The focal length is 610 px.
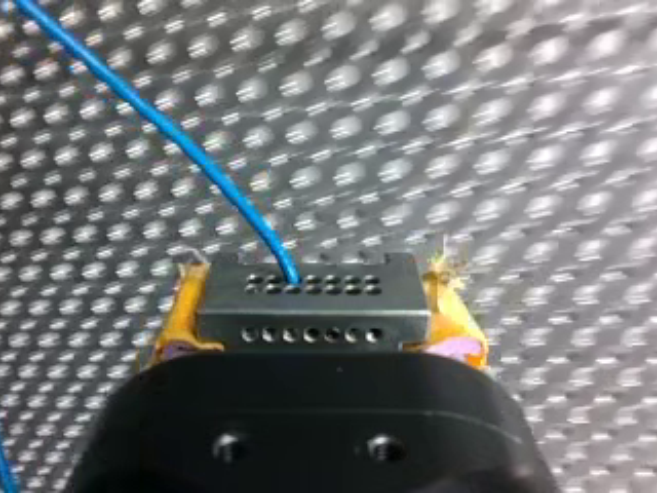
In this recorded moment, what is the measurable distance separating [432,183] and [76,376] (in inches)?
9.09

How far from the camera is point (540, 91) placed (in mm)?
245

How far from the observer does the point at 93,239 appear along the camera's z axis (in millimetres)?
316

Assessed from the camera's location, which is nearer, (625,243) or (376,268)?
(376,268)

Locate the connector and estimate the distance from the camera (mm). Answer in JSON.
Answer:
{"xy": [308, 309], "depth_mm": 115}

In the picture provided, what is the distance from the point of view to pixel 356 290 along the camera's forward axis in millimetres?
121

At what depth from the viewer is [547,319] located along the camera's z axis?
0.909 feet

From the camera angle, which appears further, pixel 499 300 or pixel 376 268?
pixel 499 300

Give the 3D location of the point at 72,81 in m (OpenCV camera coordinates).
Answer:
(-0.120, -0.078, 0.288)

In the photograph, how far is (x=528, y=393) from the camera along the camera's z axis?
0.292m

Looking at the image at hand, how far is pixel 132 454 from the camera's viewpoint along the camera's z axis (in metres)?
0.070

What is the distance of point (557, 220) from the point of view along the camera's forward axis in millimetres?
261

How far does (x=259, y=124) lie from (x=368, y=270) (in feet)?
0.542

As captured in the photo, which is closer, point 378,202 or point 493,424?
point 493,424

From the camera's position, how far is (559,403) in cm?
29.0

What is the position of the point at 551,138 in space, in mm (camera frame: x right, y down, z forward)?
(89, -43, 250)

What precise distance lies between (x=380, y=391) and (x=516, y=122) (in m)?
0.197

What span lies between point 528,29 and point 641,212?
86mm
